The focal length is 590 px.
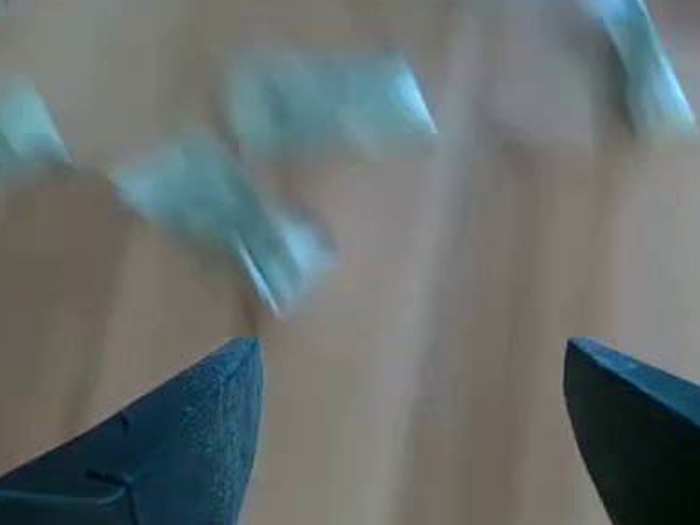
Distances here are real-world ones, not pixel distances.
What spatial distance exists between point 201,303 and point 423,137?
0.087 metres

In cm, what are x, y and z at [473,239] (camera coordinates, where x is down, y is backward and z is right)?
(-0.7, -18.5, 3.9)

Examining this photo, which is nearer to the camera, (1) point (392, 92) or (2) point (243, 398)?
(2) point (243, 398)

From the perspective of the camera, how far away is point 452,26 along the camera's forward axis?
0.198 meters

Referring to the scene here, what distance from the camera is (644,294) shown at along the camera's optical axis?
0.613 ft

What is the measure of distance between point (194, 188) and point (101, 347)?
53mm

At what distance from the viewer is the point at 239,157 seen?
0.183 m

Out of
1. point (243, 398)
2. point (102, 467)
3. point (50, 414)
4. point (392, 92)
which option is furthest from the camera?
point (392, 92)

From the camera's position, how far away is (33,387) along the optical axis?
16.7cm

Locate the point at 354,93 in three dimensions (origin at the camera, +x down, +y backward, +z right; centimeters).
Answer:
(-5.3, -18.6, 0.2)

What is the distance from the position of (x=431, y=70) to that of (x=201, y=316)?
0.108 metres

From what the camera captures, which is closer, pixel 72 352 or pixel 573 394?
pixel 573 394

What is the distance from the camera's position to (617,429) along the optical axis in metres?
0.087

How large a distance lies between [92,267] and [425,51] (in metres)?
0.125

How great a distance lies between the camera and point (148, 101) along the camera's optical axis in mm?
184

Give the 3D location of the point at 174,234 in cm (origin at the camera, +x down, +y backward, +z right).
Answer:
(-0.8, -17.7, -5.2)

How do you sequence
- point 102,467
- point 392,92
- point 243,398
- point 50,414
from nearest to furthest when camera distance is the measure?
point 102,467 → point 243,398 → point 50,414 → point 392,92

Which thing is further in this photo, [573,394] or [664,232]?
[664,232]

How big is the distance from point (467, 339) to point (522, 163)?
0.199 feet

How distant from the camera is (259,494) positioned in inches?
6.57

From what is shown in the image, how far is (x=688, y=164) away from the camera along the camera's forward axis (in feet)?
0.645

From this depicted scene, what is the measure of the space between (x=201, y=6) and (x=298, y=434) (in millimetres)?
138

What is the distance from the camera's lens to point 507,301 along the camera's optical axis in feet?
0.599
